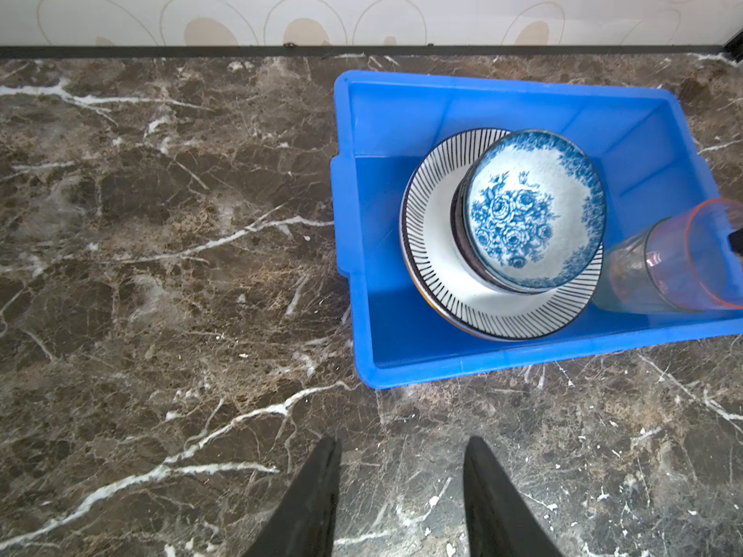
Q1. For the blue floral bowl located at (533, 212), the stationary target, which direction must the pink tumbler located at (682, 260) be moved horizontally in the image?
A1. left

Q2. Can you tell me whether the blue plastic bin located at (345, 231) is within 7 centimeters of the gripper's fingertips in a straight line? Reply YES or NO.
A2. NO

Q3. With the pink tumbler located at (682, 260) as the goal, is the required motion of the striped-rim plate located at (436, 269) to the left or to the right in the image?
A3. right

Q4. Would a 40 centimeters advance of the gripper push its fingertips past the spot where they're even with the striped-rim plate located at (436, 269)? Reply YES or NO.
A4. YES

